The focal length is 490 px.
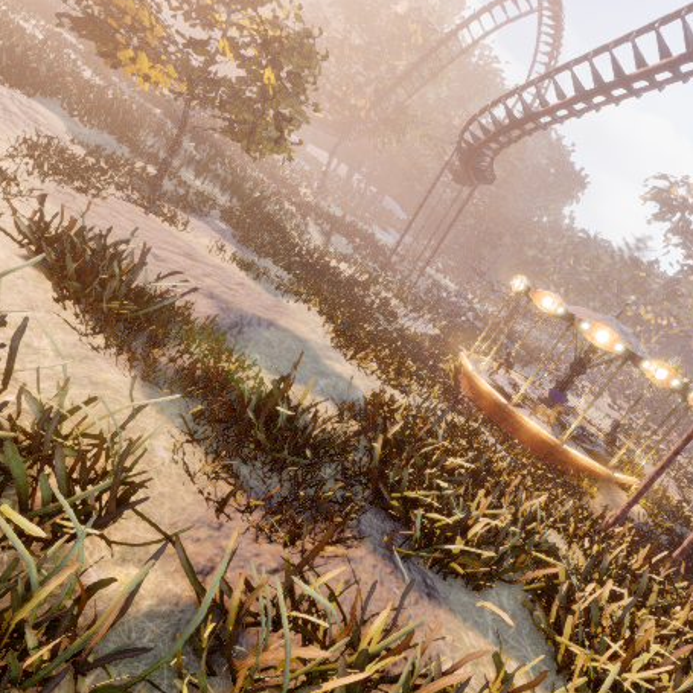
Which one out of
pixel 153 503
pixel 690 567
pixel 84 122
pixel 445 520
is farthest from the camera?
pixel 84 122

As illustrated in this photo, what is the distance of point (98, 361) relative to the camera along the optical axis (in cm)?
651

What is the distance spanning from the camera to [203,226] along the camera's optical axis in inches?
599

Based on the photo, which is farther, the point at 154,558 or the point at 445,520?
the point at 445,520

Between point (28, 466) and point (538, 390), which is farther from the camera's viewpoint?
point (538, 390)

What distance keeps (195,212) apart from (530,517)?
13111 mm

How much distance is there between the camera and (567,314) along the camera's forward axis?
15.0m

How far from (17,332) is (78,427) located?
3.57 ft

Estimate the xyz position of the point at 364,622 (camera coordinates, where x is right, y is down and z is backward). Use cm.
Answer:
(19, 260, -462)

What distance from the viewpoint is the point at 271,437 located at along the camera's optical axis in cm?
646

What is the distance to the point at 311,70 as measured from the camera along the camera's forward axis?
12.3 meters

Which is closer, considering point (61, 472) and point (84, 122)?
point (61, 472)

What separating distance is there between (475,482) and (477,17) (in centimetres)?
3586

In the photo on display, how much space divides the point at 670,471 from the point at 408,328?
18.8m

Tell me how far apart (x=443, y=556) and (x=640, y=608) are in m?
4.34

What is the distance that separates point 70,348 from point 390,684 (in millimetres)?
5352

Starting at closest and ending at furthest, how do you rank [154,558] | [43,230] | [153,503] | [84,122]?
[154,558] < [153,503] < [43,230] < [84,122]

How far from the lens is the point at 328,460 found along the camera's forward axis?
21.7 ft

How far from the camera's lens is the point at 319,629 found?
440cm

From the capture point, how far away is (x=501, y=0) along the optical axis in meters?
32.4

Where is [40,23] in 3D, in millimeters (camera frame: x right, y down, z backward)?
(-13979, -14866, -23251)

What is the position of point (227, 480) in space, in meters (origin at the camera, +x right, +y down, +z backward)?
(-1.32, 1.51, -5.61)

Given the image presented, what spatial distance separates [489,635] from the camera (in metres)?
5.74
